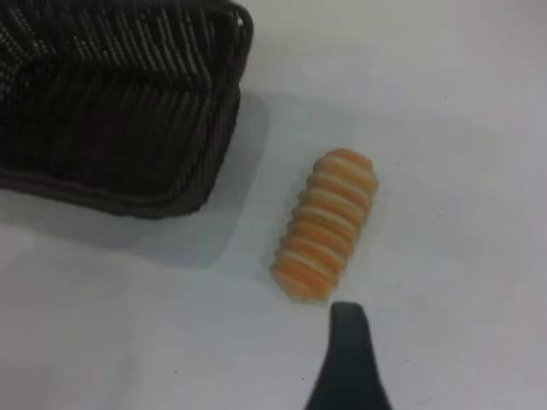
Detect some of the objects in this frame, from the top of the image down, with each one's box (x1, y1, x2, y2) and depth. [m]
- black wicker basket: [0, 0, 253, 218], 0.544 m
- orange striped bread: [274, 149, 378, 300], 0.444 m

